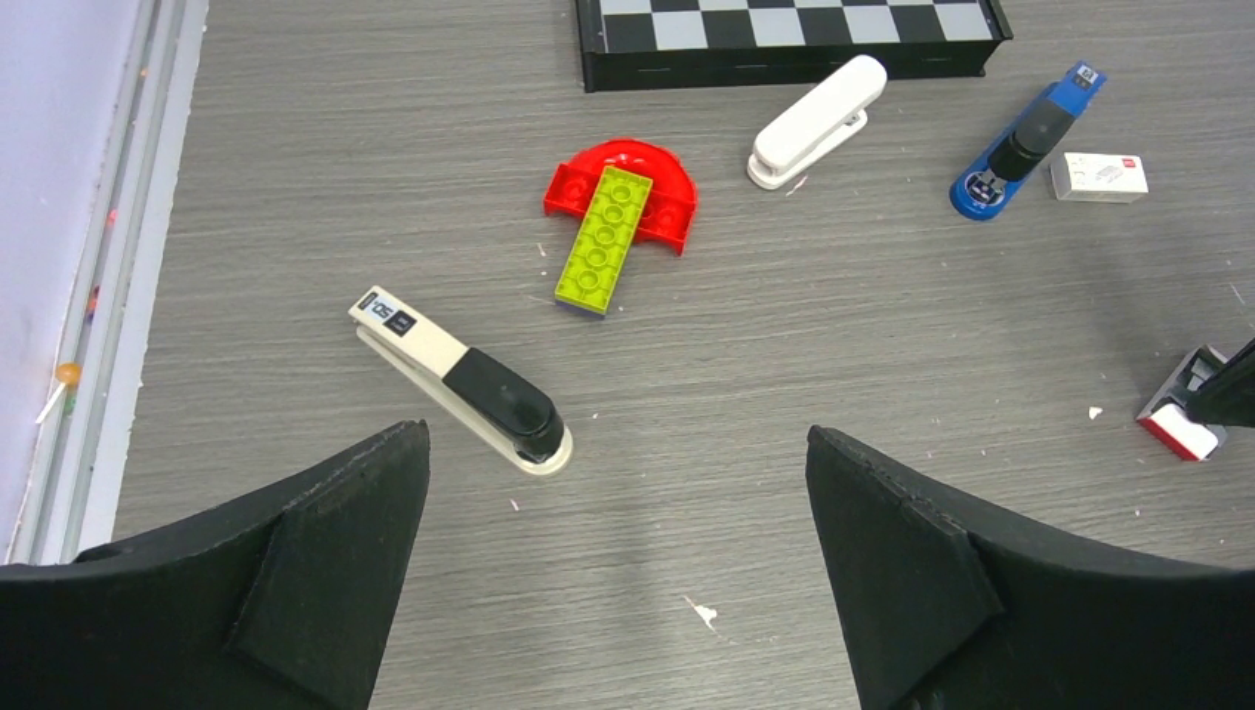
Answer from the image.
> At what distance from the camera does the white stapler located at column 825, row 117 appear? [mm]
413 mm
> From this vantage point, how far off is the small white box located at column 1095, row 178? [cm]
44.3 cm
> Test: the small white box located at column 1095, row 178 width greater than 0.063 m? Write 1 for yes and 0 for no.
0
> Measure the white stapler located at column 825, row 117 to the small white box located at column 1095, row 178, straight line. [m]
0.204 m
